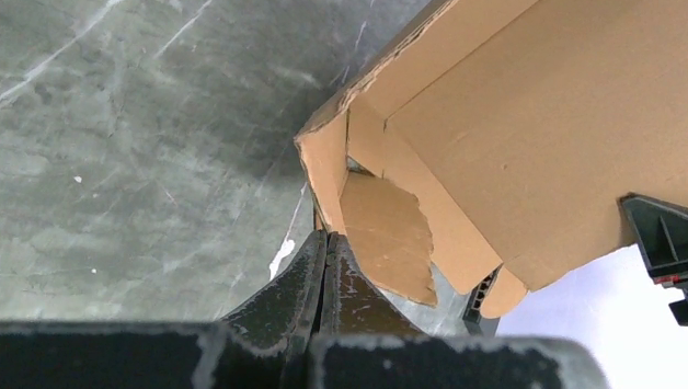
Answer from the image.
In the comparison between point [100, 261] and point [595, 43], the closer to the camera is point [100, 261].
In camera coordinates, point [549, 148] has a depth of 39.0 centimetres.
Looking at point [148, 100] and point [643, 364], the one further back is point [643, 364].
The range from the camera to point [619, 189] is 40.0 centimetres.
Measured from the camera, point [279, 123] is 31.3 centimetres away.
